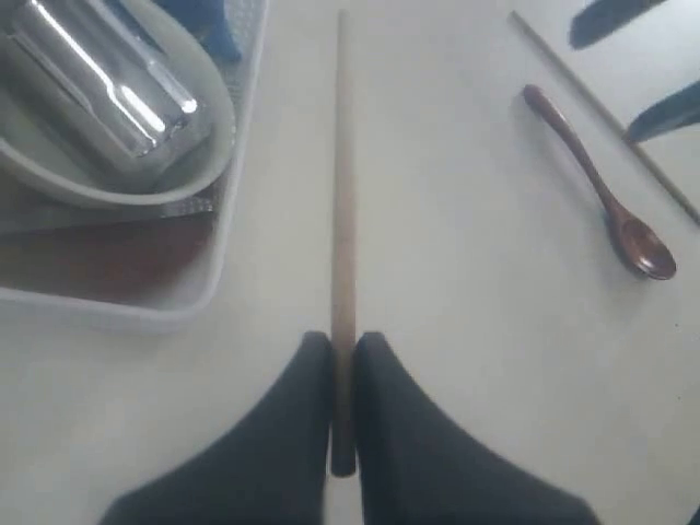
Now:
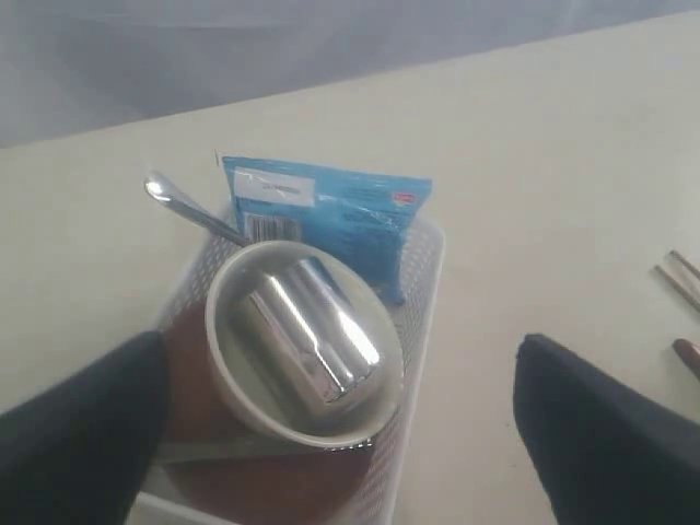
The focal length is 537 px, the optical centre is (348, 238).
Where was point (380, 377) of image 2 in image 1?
[200, 128]
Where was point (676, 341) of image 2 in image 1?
[526, 87]
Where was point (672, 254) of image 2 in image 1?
out of view
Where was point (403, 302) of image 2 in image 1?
[238, 57]
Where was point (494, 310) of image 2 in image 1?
[345, 63]
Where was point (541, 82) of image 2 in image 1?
out of view
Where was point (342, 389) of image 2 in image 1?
[153, 141]
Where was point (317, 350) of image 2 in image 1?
[111, 94]
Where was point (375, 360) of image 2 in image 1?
[192, 107]
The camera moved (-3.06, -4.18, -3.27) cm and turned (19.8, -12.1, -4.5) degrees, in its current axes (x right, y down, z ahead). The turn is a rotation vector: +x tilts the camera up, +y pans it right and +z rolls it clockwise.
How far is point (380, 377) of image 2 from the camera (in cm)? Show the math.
Same point in image 1: (200, 128)
Lens distortion: small
With the camera's turn undone = (200, 128) rotated by (-19.8, 12.1, 4.5) degrees = (320, 310)
Disparity in y = 310 - 377 = -67 px
Pixels from centre = 310 - 238 = 72 px
Depth = (focal length · move down - pixels from centre · move ahead) / disparity = (537 · (-4.18) - 72 · (-3.27)) / (-67) = (-2244.66 - (-235.44)) / (-67) = -2009.22 / (-67) = 30.0 cm
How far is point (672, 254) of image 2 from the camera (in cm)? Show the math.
Same point in image 1: out of view, so can't triangulate
Depth by eye ≈ 50.3 cm
